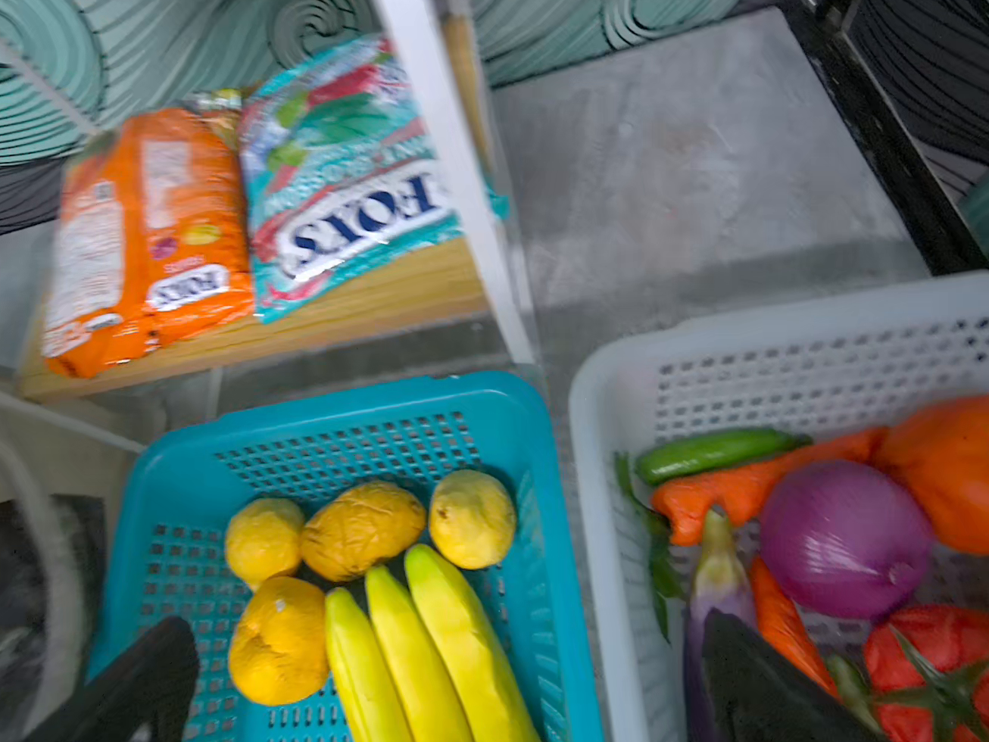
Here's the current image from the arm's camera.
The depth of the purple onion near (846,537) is 24.5 cm.
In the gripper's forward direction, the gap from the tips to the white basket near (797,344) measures 16.9 cm.
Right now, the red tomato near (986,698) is 26.0 cm from the gripper tips.
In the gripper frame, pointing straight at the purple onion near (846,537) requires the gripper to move down.
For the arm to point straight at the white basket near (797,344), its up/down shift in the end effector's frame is 2.5 cm down.
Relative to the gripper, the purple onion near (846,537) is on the right.
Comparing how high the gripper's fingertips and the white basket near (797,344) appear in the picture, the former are lower.
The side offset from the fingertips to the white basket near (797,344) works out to 18.1 cm to the right.
